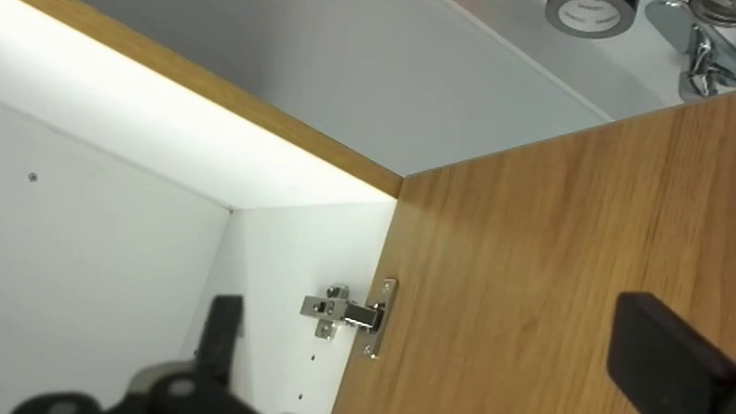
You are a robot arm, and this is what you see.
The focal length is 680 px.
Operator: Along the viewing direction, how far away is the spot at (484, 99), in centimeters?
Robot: About 106.0 cm.
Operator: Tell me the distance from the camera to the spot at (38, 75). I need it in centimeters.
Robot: About 49.5 cm.
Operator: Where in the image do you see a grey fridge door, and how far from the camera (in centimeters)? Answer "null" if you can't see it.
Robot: null
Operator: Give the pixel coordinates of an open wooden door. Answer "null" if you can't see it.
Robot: (530, 268)
